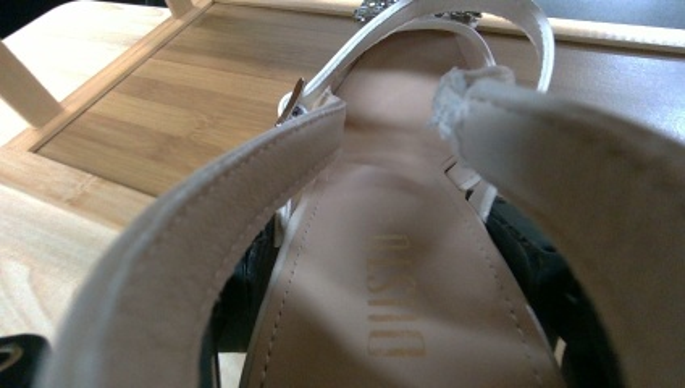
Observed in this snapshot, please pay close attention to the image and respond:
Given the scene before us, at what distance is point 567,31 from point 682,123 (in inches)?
3.42

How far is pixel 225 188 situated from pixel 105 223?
140 mm

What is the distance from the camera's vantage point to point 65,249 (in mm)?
170

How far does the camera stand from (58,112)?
0.22m

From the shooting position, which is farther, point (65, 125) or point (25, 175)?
point (65, 125)

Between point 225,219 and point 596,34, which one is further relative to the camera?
point 596,34

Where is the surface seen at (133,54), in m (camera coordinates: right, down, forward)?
(-0.154, -0.104, 0.258)

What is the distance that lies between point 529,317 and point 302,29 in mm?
250

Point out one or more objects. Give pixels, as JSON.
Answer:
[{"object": "matching white strappy sandal", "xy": [388, 267]}]

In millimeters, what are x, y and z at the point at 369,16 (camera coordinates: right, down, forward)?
(21, -130, 255)

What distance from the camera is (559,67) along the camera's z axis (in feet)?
0.67

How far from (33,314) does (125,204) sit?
58 millimetres

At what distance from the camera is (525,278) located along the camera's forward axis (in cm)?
7.4

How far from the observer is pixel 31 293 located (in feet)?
0.52

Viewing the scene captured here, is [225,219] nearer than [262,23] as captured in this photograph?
Yes

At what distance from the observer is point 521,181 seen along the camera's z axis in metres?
0.08

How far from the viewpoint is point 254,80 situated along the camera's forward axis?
0.23 meters

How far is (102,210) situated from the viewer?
170 mm
